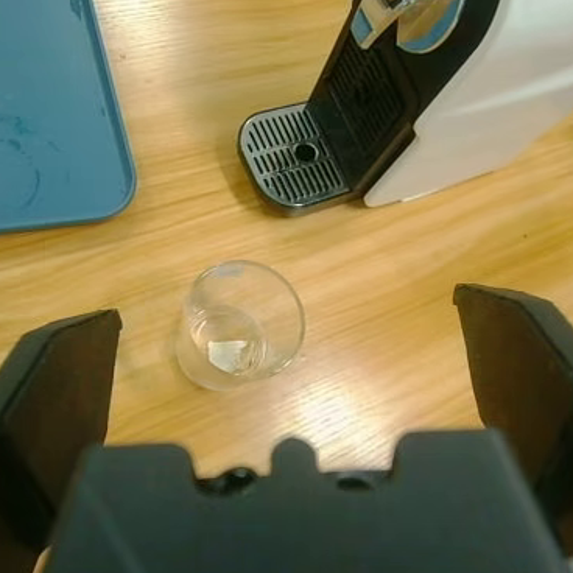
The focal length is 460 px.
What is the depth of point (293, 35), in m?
0.425
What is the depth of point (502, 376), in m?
0.101
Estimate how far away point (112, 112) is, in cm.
34.7
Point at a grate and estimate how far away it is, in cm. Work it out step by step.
Pixel: (288, 156)
Endpoints: (265, 111), (311, 204)
Apparent size = √((311 − 265)² + (204 − 111)²) = 104 px
True size ≈ 8.3 cm
Distance from the camera = focal length × true size / apparent size = 460 × 8.3 / 104 = 36.7 cm
